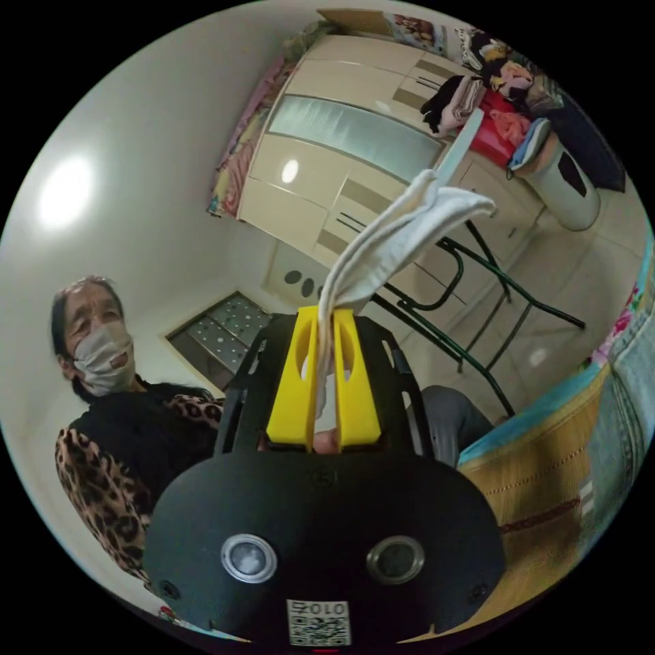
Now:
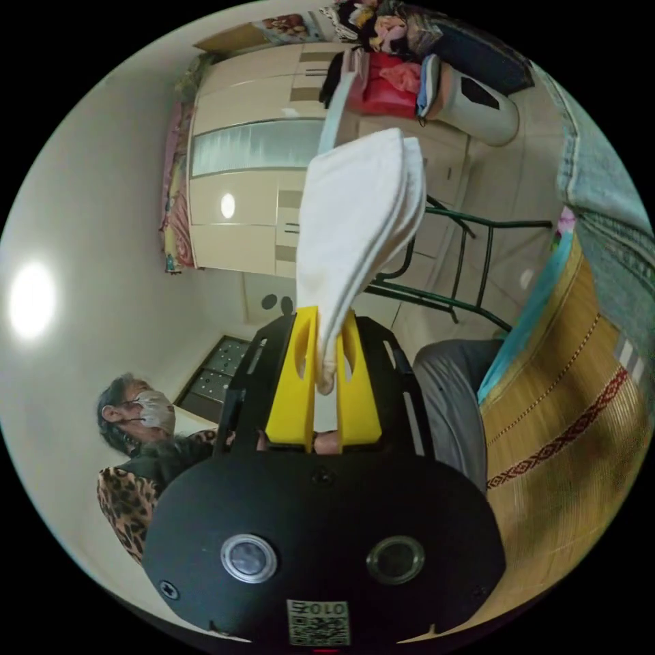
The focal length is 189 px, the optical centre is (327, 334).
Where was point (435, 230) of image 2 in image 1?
[478, 279]
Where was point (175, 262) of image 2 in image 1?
[219, 205]
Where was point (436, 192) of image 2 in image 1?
[493, 243]
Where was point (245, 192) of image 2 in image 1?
[313, 167]
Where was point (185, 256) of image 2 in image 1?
[231, 204]
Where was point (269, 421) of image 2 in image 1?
on the gripper
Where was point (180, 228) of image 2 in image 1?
[237, 175]
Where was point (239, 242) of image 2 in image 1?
[287, 211]
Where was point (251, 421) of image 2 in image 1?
on the gripper
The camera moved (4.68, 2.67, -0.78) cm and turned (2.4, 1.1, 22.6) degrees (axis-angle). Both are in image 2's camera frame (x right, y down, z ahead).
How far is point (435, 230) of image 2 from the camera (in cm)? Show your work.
Match in image 1: (478, 279)
Lens distortion: too large to triangulate
Depth ≈ 132.2 cm
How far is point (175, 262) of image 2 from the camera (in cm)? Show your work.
Match in image 1: (219, 205)
Lens distortion: too large to triangulate
Depth ≈ 170.8 cm
